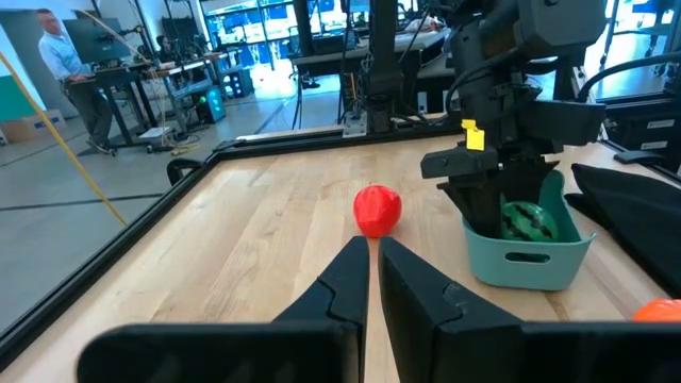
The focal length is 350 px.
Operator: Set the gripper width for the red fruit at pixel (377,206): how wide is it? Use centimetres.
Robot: roughly 5.7 centimetres
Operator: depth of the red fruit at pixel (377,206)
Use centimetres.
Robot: roughly 40.8 centimetres
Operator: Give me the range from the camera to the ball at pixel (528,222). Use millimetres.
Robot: roughly 314 millimetres
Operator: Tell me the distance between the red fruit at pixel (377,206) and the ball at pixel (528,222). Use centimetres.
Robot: roughly 16.1 centimetres
